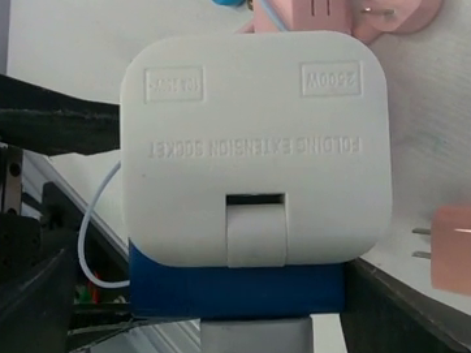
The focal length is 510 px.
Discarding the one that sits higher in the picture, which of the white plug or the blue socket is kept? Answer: the blue socket
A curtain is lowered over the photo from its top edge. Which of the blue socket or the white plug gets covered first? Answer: the white plug
